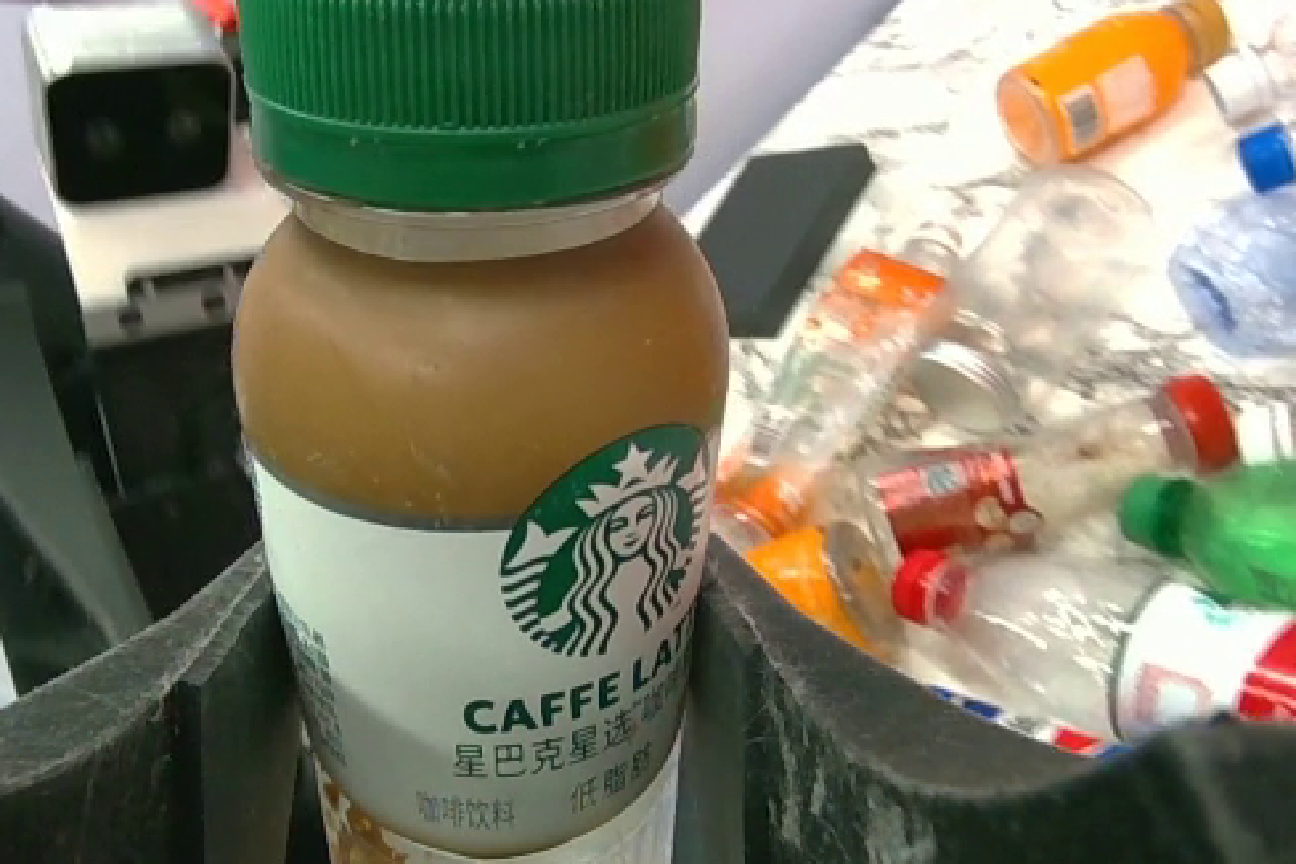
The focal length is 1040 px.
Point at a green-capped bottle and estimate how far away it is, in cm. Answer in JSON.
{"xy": [1292, 534], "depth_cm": 35.2}
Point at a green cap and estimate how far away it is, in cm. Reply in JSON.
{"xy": [449, 54], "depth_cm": 7.8}
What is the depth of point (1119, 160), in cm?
58.8
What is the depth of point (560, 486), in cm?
9.2
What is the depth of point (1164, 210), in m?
0.544
